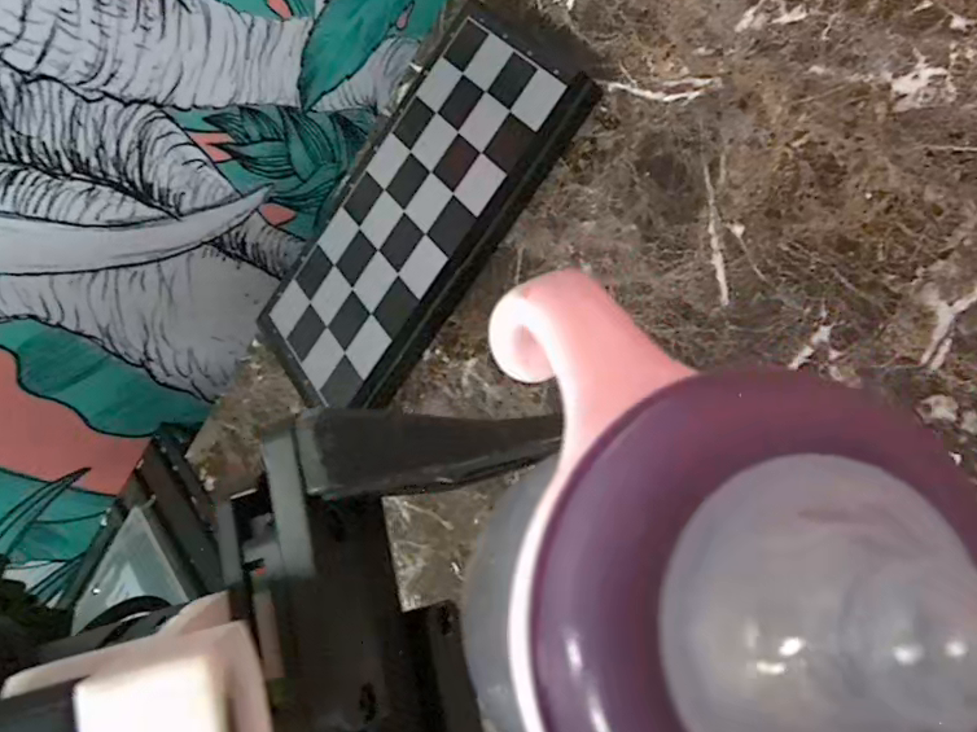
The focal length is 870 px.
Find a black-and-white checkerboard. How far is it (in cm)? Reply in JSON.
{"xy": [456, 156], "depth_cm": 58.6}
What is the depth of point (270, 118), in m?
0.695
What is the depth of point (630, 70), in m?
0.558
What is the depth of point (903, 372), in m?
0.407
